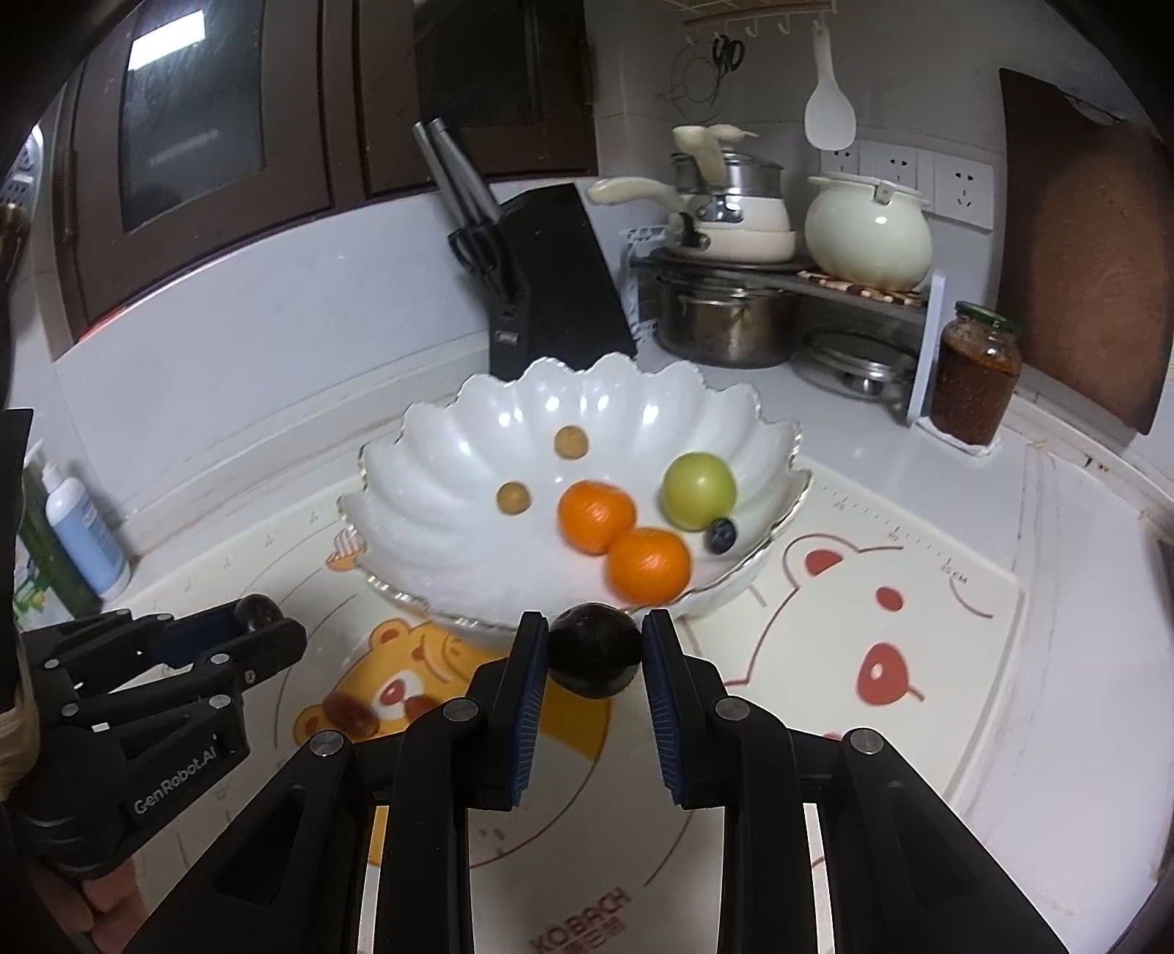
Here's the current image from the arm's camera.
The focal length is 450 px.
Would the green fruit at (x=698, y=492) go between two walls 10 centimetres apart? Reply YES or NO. YES.
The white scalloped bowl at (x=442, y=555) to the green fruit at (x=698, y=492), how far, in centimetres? 16 centimetres.
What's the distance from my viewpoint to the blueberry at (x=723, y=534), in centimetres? 25 centimetres.
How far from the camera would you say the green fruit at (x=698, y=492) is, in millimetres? 263 millimetres.
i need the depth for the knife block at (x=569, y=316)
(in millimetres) 455 millimetres.
